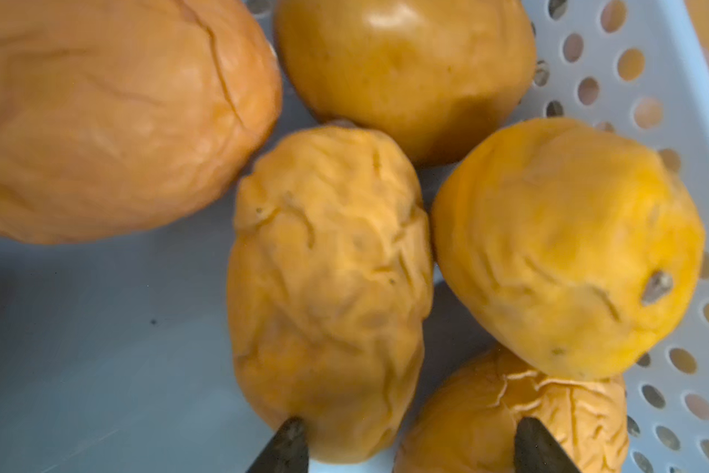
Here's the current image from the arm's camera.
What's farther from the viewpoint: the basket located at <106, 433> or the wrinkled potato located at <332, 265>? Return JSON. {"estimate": "basket"}
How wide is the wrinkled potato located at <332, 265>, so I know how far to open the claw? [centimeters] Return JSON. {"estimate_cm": 5.1}
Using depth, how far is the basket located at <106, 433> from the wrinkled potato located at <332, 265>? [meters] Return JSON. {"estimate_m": 0.088}
